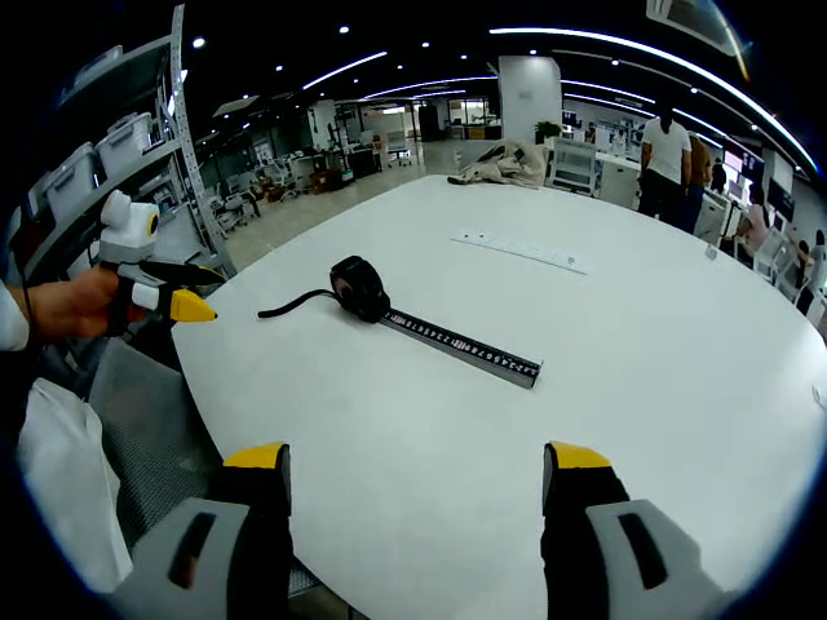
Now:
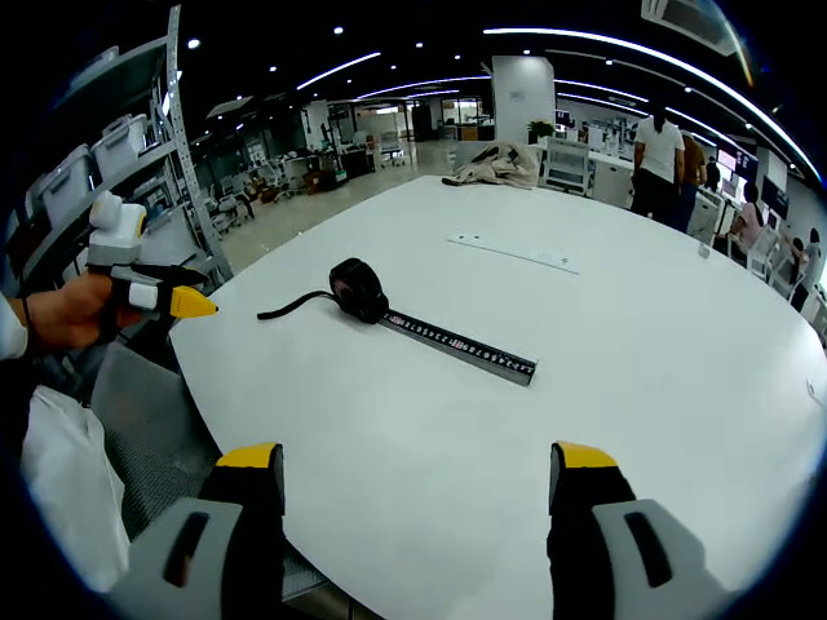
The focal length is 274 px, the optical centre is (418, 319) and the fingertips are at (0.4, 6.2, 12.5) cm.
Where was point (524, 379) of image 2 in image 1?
[528, 381]
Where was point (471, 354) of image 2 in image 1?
[473, 355]
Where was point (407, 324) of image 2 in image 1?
[409, 324]
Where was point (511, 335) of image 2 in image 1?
[514, 336]
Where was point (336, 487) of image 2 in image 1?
[336, 489]
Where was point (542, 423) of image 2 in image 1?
[545, 425]
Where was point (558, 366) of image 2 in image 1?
[562, 367]
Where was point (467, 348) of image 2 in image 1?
[469, 348]
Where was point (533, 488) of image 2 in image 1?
[532, 493]
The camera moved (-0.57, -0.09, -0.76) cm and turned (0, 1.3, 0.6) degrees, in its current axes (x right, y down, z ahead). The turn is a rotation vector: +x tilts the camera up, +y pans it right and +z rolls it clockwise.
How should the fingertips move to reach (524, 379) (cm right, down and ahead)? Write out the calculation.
In image 1: (528, 381)
Lens distortion: small
Without the rotation = (528, 381) rotated by (0, -1.3, -0.6) degrees = (521, 379)
Shift in x = 521 − 524 = -3 px, too small to triangulate
Depth ≈ 29.1 cm
Right of the camera ≈ 12.1 cm
Down from the camera ≈ 6.8 cm
From the fingertips = (right, down, depth) − fingertips = (12.1, 6.8, 29.1) − (0.4, 6.2, 12.5) = (11.7, 0.6, 16.6) cm
Between the fingers? no
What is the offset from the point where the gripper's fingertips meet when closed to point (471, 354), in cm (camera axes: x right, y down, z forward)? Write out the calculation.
In image 1: (473, 355)
Lens distortion: small
Without the rotation = (473, 355) rotated by (0, -1.3, -0.6) degrees = (467, 354)
Shift in x = 467 − 471 = -4 px, too small to triangulate
Depth ≈ 32.7 cm
Right of the camera = (x − centre x) × depth ÷ focal length = (471 − 418) × 32.7 ÷ 274 = 6.3 cm
Down from the camera = (y − centre y) × depth ÷ focal length = (354 − 319) × 32.7 ÷ 274 = 4.2 cm
From the fingertips = (right, down, depth) − fingertips = (6.3, 4.2, 32.7) − (0.4, 6.2, 12.5) = (5.9, -2.0, 20.2) cm
Between the fingers? no
